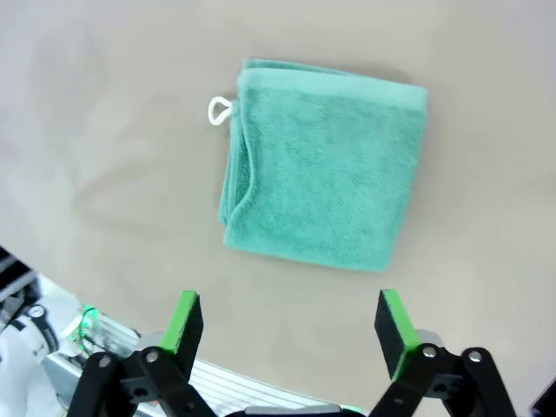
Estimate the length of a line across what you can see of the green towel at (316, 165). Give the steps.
Real span ≈ 16.7 cm
Edge pixels: (230, 150), (411, 182)
Apparent span = √((411 − 230)² + (182 − 150)²) = 184 px
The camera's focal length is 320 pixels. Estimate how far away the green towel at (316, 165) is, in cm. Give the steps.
Depth = focal length × real span / apparent span = 320 × 16.7 / 184 = 29.0 cm
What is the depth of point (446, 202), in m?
0.283
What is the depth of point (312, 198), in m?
0.291
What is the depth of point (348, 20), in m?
0.250
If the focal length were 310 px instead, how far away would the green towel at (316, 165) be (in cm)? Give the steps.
Depth = focal length × real span / apparent span = 310 × 16.7 / 184 = 28.1 cm
